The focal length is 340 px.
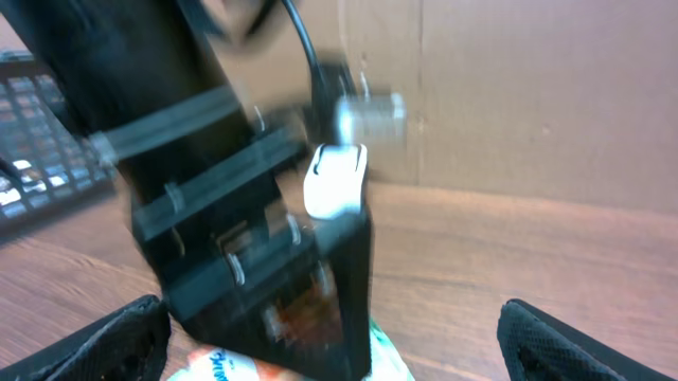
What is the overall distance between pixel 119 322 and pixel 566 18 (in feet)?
1.925

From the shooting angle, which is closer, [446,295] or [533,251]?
[446,295]

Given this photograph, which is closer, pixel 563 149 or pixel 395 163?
pixel 563 149

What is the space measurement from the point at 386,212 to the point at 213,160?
45.4cm

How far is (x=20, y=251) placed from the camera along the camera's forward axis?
0.523 metres

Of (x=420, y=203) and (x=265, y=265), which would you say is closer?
(x=265, y=265)

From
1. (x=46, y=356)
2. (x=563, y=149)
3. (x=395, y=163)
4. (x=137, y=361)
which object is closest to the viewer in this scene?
(x=46, y=356)

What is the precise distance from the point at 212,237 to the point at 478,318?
0.308m

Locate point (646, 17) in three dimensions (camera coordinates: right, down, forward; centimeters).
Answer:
(38.8, -21.5, 42.6)

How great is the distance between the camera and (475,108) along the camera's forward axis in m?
0.554

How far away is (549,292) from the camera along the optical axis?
0.363 meters

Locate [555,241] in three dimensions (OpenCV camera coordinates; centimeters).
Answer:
(28.9, 6.9, 44.8)

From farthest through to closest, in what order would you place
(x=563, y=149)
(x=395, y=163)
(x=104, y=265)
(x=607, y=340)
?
(x=395, y=163) → (x=563, y=149) → (x=104, y=265) → (x=607, y=340)

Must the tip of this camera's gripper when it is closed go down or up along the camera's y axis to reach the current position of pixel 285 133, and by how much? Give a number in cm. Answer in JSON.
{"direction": "up", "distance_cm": 5.5}

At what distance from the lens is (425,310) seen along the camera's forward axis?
1.157 ft

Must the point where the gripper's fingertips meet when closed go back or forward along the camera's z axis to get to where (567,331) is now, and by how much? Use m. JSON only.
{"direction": "back", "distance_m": 0.024}

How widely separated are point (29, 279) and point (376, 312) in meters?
0.462

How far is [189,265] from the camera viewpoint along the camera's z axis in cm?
11.4

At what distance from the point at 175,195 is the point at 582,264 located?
0.459 metres

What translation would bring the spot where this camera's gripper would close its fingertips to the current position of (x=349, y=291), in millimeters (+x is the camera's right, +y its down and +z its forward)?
(5, 4, 36)

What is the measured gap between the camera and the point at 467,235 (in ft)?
1.567

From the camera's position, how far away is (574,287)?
1.211 feet

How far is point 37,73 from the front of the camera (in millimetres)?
532

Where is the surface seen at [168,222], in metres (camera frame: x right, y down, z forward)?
(-0.054, 0.011, 0.110)

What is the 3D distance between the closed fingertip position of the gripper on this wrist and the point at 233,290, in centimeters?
4.1

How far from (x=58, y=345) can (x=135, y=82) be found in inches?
3.25

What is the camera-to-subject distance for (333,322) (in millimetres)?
138
